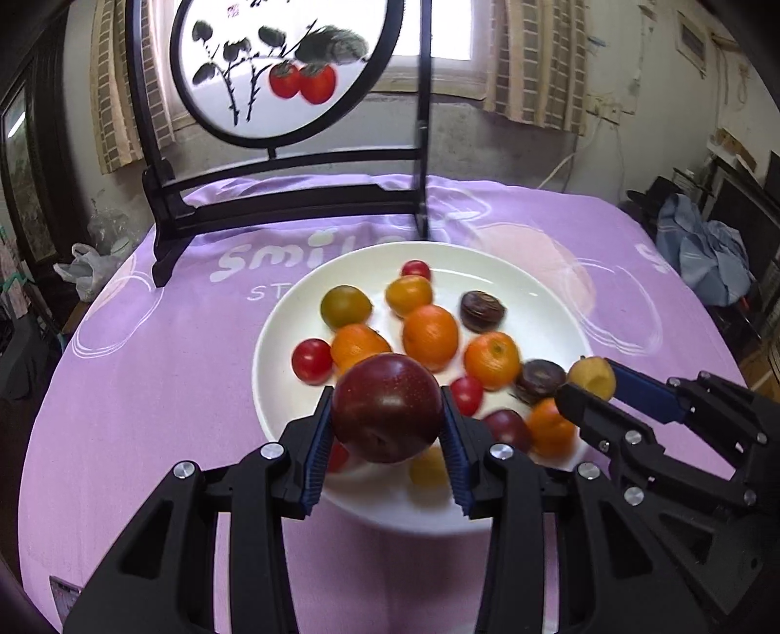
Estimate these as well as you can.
If I tell a helper to swap the small yellow fruit at pixel 593,376 with the dark red plum at pixel 388,407, in which direction would they carry the small yellow fruit at pixel 593,376 across the image, right or left?
Left
Does the small yellow fruit at pixel 593,376 lie within pixel columns 0 to width / 2?
No
